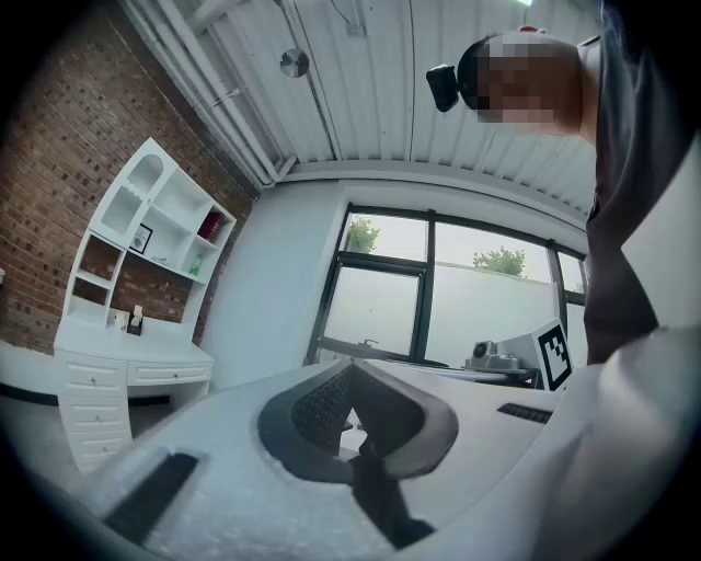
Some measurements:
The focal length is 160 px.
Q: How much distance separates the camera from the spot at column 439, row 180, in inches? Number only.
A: 53.8
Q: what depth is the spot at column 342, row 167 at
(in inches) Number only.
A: 61.8
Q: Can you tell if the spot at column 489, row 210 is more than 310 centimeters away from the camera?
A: no
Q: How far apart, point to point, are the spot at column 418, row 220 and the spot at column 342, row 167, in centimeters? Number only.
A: 102.9
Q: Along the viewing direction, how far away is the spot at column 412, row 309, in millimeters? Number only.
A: 1414
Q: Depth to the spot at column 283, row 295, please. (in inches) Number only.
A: 52.9
